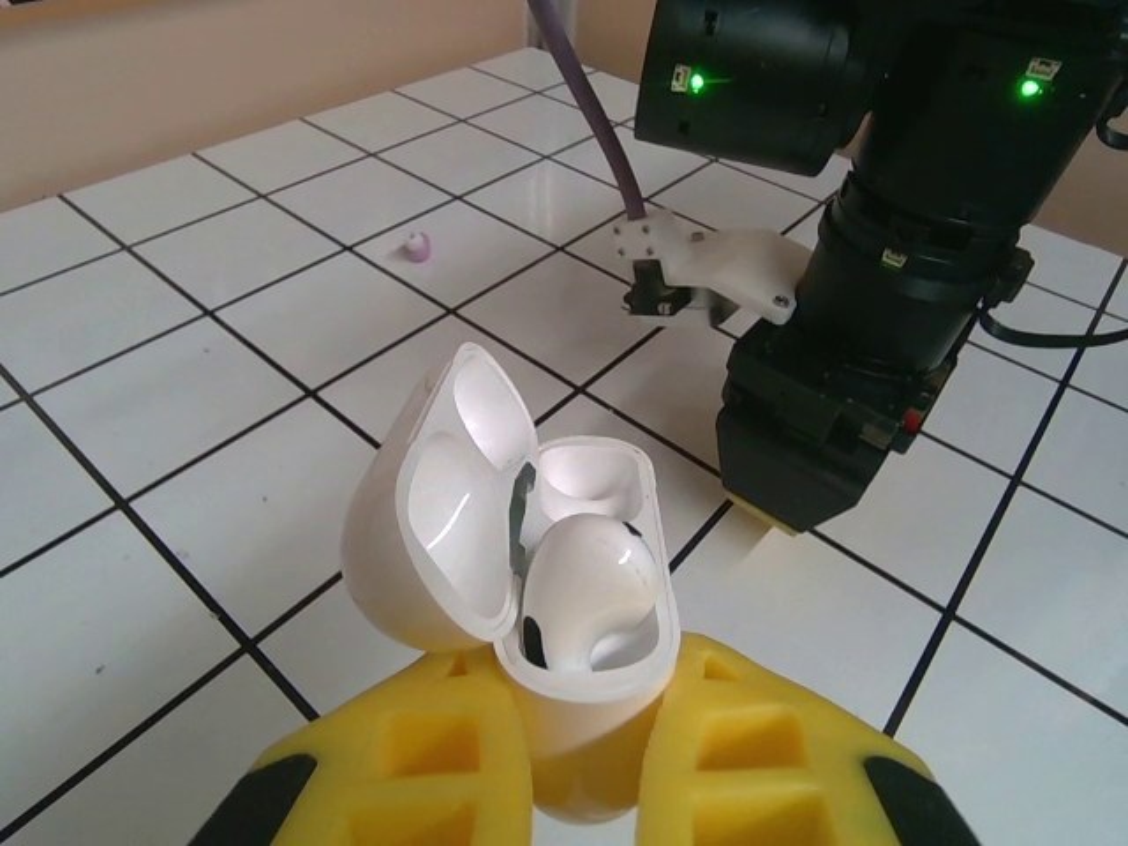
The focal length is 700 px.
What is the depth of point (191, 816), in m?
0.223
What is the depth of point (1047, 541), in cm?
31.9
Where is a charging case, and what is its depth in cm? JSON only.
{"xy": [460, 494], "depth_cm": 8.4}
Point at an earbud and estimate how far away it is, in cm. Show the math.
Pixel: (593, 582)
Edge pixels: (524, 593), (658, 593)
Size in pixels = 658 − 524 = 134 px
Real size ≈ 1.5 cm
Distance from the camera = focal length × real size / size in pixels = 700 × 1.5 / 134 = 7.8 cm
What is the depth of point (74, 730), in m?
0.239
